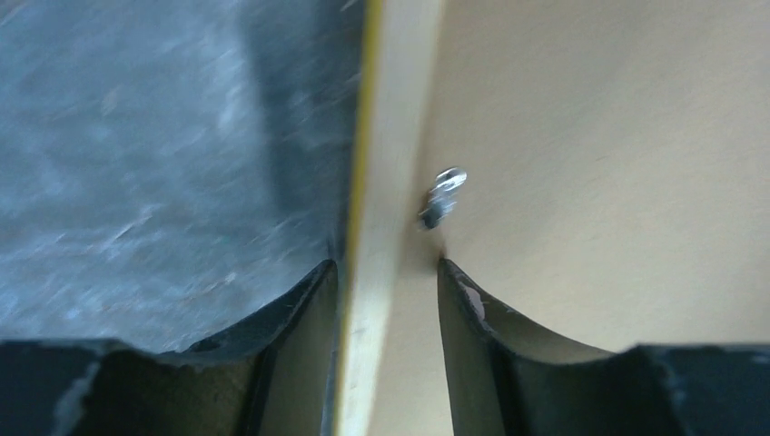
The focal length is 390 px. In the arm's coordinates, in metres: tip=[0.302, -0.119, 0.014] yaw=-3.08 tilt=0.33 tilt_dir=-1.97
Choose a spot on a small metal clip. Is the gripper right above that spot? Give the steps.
Small metal clip: at (439, 202)
Spot straight below the gripper: (384, 260)
Gap right in the picture ≈ 0.021 m
Gap up in the picture ≈ 0.025 m
Picture right, in the arm's axes = (cos(yaw), sin(yaw)) = (cos(-3.08), sin(-3.08)) = (-0.998, -0.062)
Picture up, in the arm's axes = (-sin(yaw), cos(yaw)) = (0.062, -0.998)
Move = gap right × picture right + gap up × picture up = 0.021 × (-0.998, -0.062) + 0.025 × (0.062, -0.998) = (-0.019, -0.026) m
New position = tip + move = (0.302, -0.119) + (-0.019, -0.026) = (0.283, -0.145) m
Length of the move = √((-0.019)² + (-0.026)²) = 0.032 m
Lined up (within 0.02 m)? 0.032 ≥ 0.02, so no
